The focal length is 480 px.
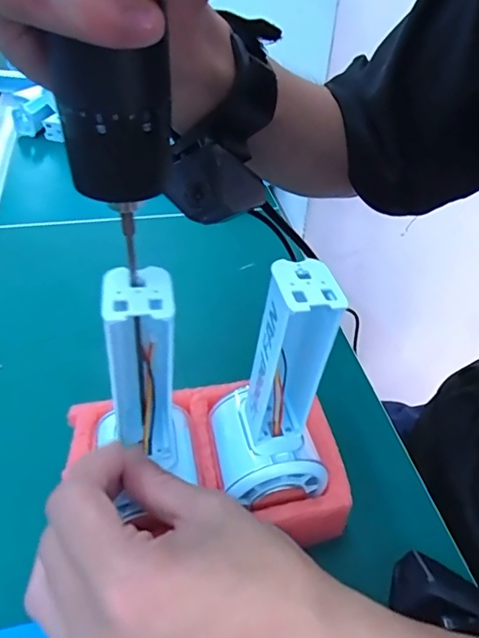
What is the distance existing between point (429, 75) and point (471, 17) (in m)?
0.04

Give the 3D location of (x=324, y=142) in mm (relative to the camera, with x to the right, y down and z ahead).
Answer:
(58, -120, 317)

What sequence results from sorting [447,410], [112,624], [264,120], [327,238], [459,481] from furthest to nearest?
[327,238] > [447,410] > [459,481] > [264,120] > [112,624]

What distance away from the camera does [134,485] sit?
208 millimetres

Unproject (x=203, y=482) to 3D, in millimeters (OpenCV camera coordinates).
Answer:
(-19, 87, 264)

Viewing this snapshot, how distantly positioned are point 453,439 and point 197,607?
0.992ft

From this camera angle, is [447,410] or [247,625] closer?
[247,625]

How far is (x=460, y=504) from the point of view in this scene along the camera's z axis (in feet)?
1.20

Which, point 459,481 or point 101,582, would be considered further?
point 459,481

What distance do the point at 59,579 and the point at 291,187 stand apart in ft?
0.89

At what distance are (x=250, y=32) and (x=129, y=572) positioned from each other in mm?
216

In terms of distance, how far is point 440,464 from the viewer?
0.40 meters

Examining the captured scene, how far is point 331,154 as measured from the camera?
1.082ft

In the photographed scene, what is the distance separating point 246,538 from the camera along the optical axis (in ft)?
0.59

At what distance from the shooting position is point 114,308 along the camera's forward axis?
17.8cm

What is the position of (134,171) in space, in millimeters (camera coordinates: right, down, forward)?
(-32, -46, 148)

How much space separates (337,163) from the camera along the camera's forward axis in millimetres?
342

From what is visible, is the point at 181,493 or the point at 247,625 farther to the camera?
the point at 181,493

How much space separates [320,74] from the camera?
391 mm

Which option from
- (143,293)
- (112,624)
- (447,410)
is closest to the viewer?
(112,624)

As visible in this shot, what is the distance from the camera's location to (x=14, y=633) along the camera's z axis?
9.02 inches

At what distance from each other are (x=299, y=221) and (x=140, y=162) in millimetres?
372
